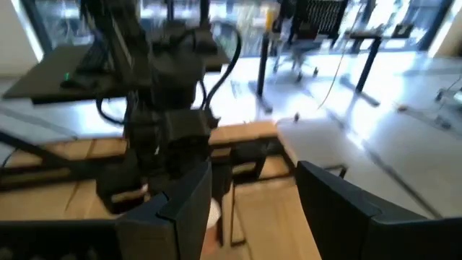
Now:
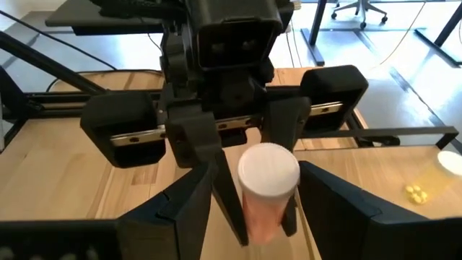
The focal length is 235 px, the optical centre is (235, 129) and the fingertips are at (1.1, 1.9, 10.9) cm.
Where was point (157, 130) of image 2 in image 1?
[140, 190]
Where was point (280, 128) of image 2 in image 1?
[214, 186]
